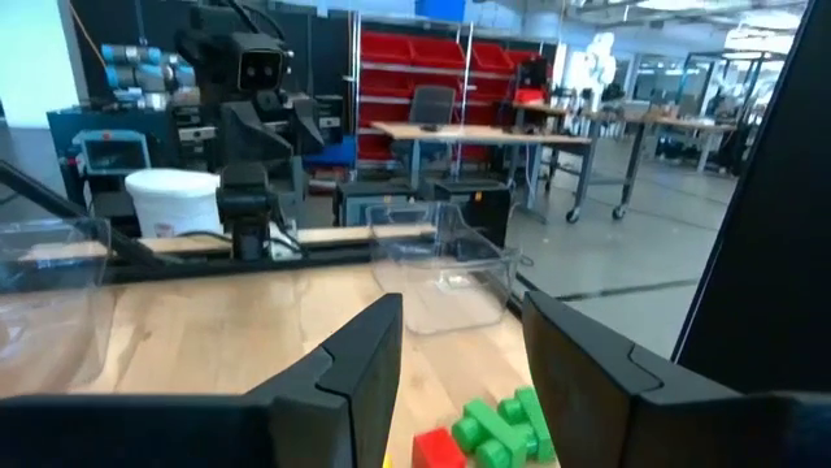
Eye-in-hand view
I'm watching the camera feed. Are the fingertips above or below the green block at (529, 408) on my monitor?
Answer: Above.
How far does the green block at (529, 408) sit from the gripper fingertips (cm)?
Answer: 34.3 centimetres.
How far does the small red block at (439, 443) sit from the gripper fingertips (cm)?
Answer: 29.4 centimetres.
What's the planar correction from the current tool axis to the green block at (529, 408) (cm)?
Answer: Right: 9.6 centimetres and down: 24.2 centimetres.
